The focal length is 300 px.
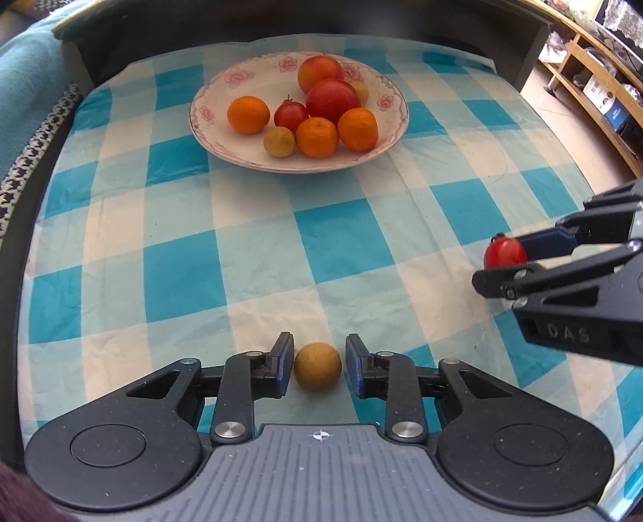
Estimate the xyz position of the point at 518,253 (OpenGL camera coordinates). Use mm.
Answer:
(122, 11, -156)

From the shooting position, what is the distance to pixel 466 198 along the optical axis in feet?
0.73

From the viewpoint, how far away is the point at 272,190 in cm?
21.8

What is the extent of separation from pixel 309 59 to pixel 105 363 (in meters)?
0.30

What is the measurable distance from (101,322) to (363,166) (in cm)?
23.2

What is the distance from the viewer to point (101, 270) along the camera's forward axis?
7.03 inches

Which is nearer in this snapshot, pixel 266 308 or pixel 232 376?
pixel 232 376

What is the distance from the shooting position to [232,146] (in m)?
0.22

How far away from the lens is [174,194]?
21.1 cm

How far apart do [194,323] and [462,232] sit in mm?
200

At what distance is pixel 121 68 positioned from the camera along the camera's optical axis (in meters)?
0.23

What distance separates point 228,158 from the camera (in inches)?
7.30

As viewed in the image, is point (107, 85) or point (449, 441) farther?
point (107, 85)

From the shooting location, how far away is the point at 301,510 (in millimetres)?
39

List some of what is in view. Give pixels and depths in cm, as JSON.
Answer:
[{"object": "blue-and-white checked cloth", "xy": [342, 237], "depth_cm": 20.5}, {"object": "small yellow-brown round fruit", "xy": [318, 366], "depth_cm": 14.2}, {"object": "white flowered plate", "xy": [386, 100], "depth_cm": 23.9}]

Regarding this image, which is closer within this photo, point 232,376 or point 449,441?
point 449,441

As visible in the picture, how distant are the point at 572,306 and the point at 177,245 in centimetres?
22.6

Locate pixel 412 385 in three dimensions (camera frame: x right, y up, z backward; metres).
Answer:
(0.027, -0.034, -0.082)
